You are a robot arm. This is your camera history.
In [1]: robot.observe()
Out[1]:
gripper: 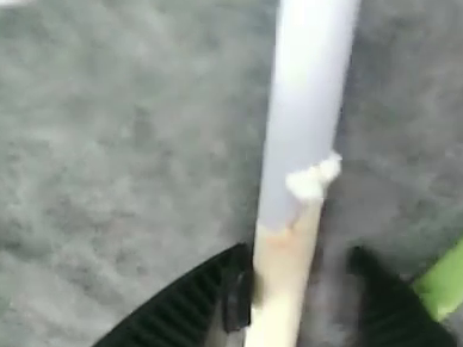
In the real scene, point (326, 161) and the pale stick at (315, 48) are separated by 22 mm, point to point.
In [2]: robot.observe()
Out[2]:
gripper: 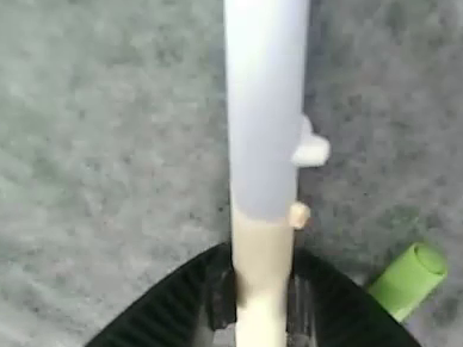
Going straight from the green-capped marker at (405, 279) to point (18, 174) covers 78 mm.
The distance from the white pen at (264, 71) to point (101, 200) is 49 mm.
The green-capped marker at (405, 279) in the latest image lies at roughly 104 mm from the camera.
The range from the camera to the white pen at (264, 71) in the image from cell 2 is 77 mm.
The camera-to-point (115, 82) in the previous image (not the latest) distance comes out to 99 mm.
